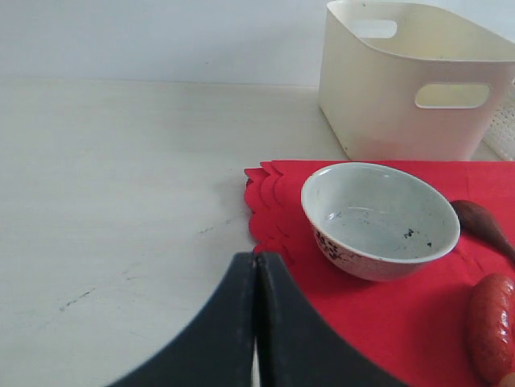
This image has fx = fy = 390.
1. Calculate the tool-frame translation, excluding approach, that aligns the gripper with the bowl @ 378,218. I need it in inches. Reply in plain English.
To center the bowl @ 378,218 on the tool axis, the gripper moves 4.5 inches to the right and 3.8 inches down.
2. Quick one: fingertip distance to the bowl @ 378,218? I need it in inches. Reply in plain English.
The gap between the jaw tips and the bowl @ 378,218 is about 10.9 inches.
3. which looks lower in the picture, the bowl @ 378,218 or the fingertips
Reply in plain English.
In the picture, the fingertips appear lower than the bowl @ 378,218.
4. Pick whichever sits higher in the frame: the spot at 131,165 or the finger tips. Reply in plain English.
The spot at 131,165 is higher in the frame.
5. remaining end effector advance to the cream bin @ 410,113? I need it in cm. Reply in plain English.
In the pointing direction, the distance still to close between the jaws and the cream bin @ 410,113 is 30.6 centimetres.
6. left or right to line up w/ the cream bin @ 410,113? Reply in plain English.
The lateral correction needed for the cream bin @ 410,113 is to the right.
